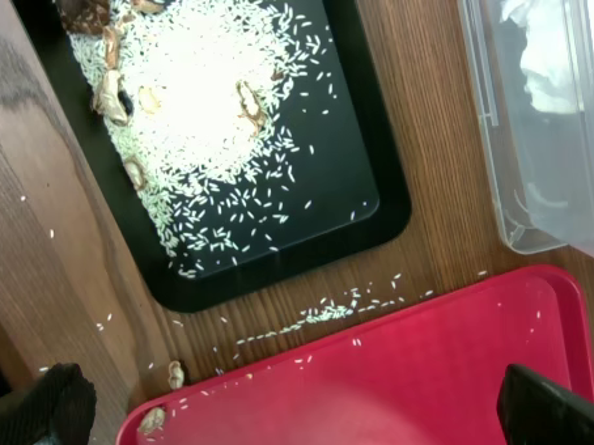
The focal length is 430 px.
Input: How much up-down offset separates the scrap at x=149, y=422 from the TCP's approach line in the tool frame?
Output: down 8.7 inches
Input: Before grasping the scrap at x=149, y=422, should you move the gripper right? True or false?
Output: false
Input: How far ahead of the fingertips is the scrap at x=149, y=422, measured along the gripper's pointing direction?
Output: 7.0 inches
